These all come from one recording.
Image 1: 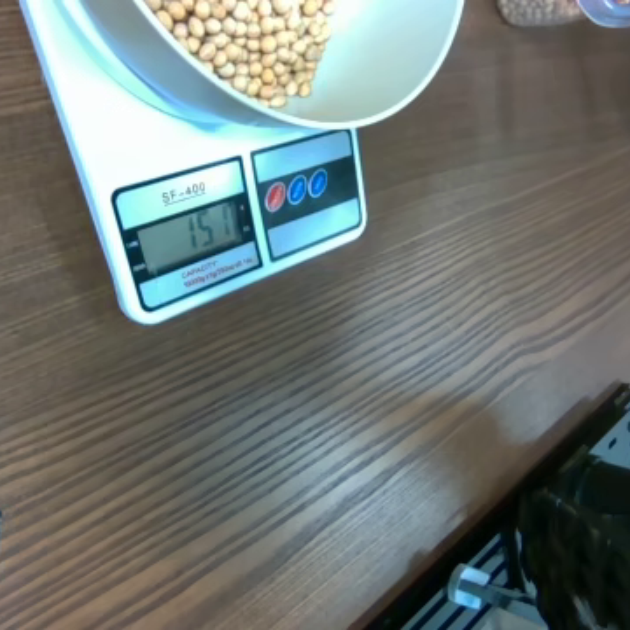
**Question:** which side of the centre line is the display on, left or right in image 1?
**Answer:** left

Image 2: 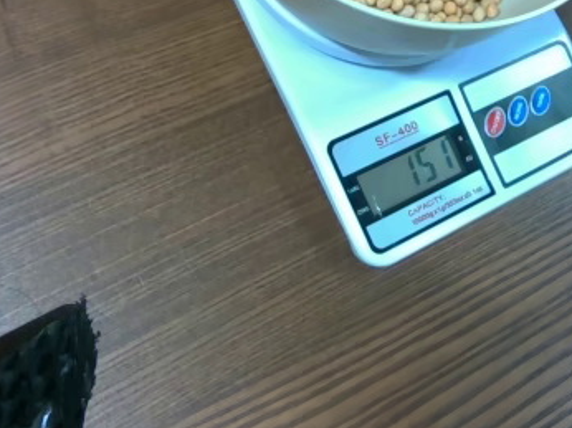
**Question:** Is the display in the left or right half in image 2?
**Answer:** right

